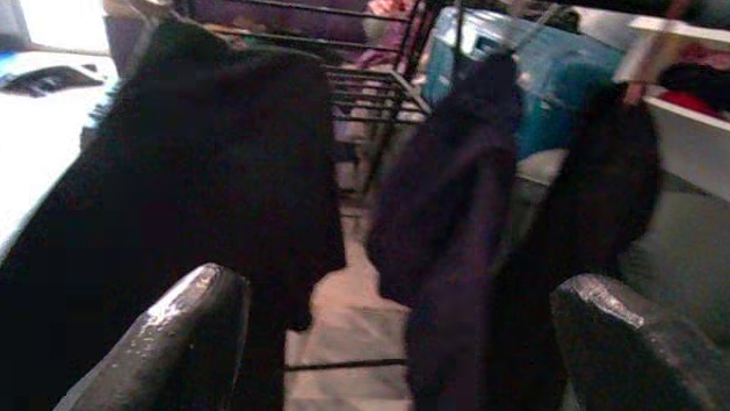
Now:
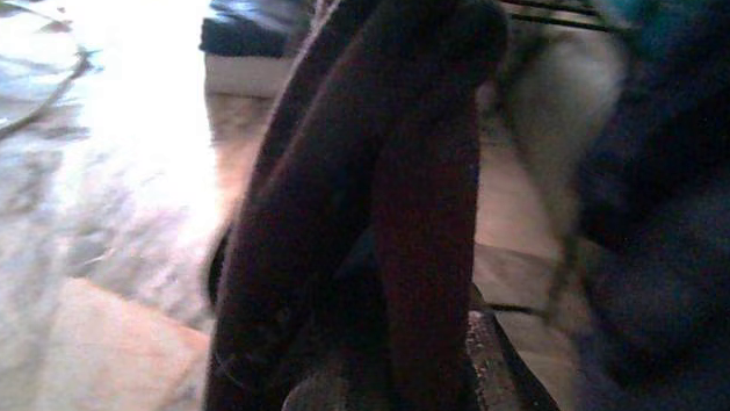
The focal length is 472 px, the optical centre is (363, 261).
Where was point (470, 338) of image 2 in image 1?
on the gripper
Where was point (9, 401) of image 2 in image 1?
out of view
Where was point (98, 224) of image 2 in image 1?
out of view
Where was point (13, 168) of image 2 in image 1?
out of view
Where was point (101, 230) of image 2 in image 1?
out of view
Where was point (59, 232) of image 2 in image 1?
out of view
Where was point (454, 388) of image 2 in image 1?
on the gripper
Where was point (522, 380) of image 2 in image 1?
on the gripper
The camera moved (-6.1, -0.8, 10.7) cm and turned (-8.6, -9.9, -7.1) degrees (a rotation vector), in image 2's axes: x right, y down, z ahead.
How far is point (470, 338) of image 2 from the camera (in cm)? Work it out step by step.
Same point in image 1: it moves with the camera, so can't triangulate
Depth by eye ≈ 6.4 cm
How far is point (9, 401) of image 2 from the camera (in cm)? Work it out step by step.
Same point in image 1: out of view, so can't triangulate
Depth by eye ≈ 76.8 cm
